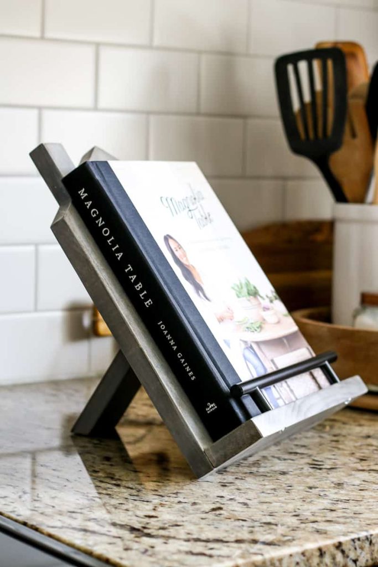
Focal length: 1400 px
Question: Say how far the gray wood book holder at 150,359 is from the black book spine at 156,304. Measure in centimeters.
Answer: 4.4 cm.

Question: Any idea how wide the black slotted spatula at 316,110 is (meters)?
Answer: 0.071 m.

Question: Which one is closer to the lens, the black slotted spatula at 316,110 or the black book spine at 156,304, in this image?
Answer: The black book spine.

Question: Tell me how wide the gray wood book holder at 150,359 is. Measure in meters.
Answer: 0.211 m.

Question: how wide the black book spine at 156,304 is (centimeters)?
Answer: 2.8 cm.

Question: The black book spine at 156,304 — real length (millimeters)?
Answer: 245 mm.

